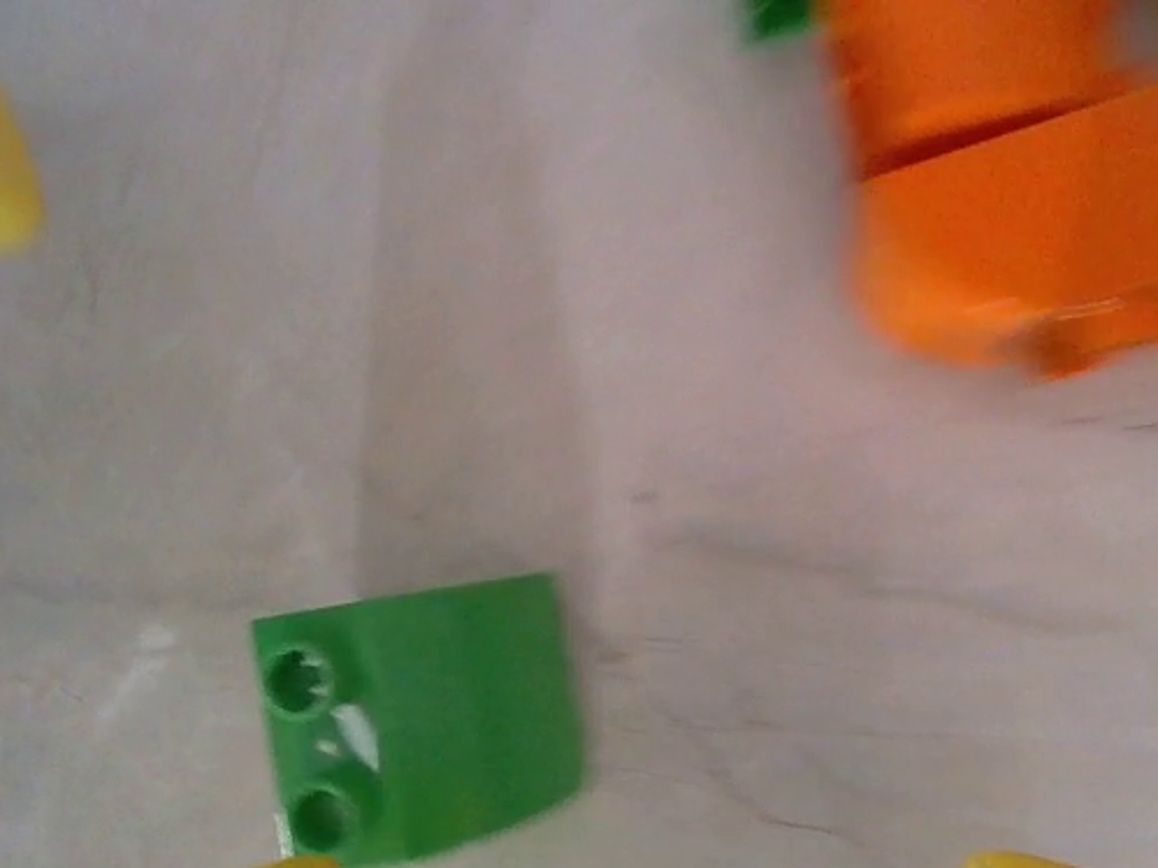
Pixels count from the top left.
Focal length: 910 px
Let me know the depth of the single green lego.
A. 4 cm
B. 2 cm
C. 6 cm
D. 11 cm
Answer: D. 11 cm
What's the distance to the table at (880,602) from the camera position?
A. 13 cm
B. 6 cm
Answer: A. 13 cm
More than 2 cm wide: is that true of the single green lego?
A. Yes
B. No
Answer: A. Yes
